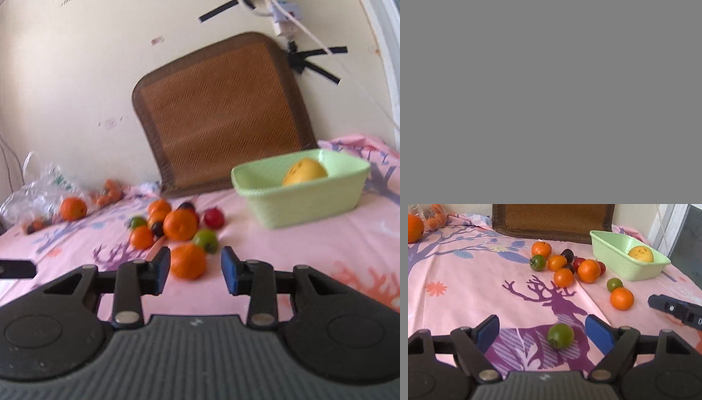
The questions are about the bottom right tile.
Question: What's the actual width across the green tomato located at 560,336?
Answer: 30 millimetres.

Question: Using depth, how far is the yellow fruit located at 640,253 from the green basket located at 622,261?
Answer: 65 millimetres.

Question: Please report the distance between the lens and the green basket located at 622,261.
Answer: 363 millimetres.

